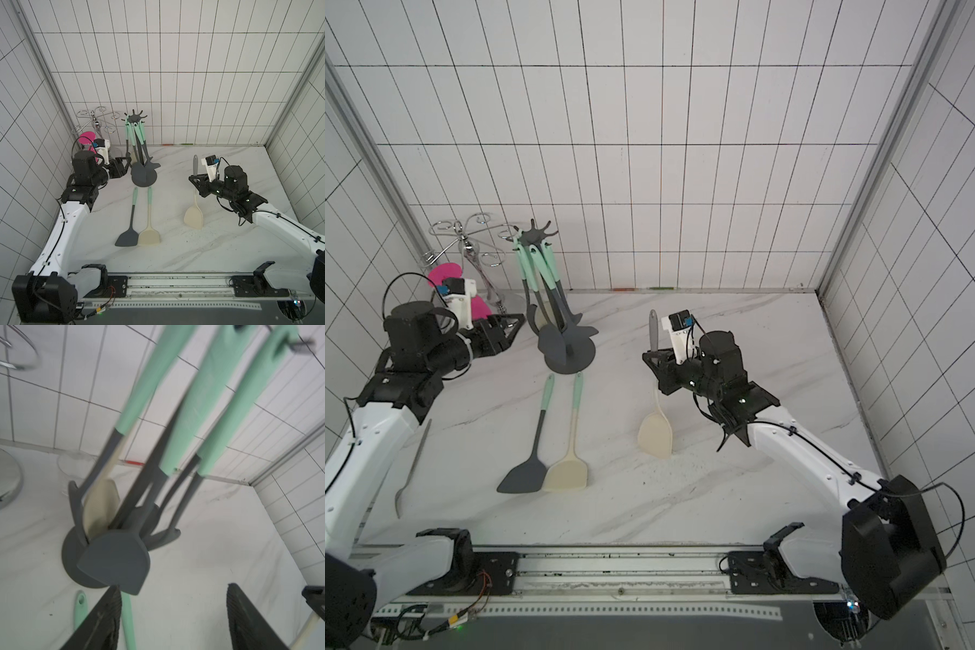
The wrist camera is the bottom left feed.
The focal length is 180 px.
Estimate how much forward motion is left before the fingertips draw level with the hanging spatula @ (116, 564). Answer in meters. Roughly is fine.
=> Moving straight along its axis, the tool tip reaches the level of the hanging spatula @ (116, 564) after 0.11 m.
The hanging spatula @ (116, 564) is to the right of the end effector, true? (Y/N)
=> N
